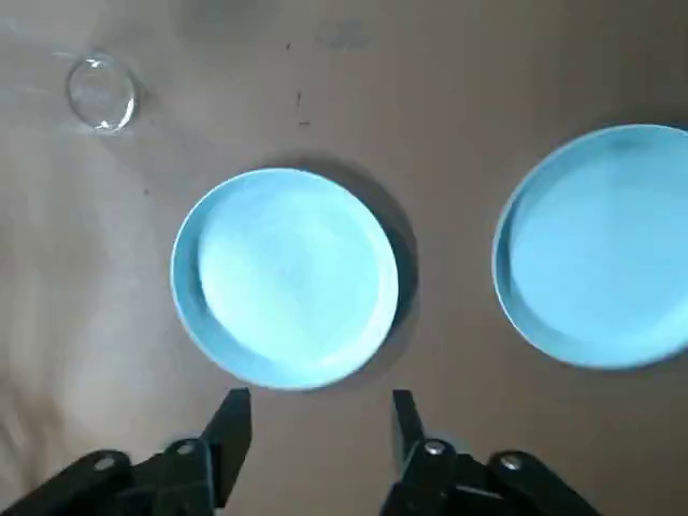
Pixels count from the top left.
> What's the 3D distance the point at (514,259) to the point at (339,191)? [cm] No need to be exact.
15 centimetres
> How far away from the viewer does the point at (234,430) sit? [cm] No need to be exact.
13 centimetres
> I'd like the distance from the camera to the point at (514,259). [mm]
342 millimetres
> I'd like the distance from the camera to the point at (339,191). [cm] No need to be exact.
33 centimetres
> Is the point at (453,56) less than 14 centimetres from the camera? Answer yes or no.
no
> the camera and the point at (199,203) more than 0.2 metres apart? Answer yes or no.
yes
